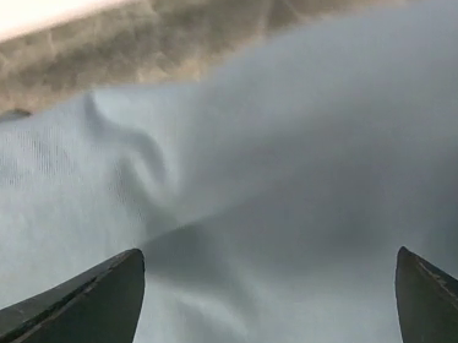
fingertips to the cloth near x=454, y=125 under 60 mm? Answer: No.
